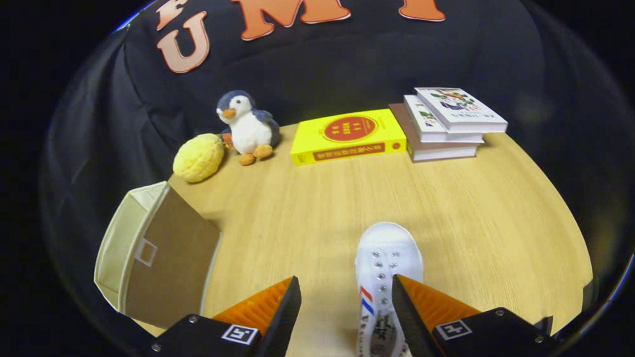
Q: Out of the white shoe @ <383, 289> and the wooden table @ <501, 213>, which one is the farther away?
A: The wooden table
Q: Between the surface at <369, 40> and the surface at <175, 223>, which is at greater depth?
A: The surface at <369, 40>
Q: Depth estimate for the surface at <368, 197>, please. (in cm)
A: About 36.5 centimetres
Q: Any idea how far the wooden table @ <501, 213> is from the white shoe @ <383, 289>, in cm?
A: About 26.2 centimetres
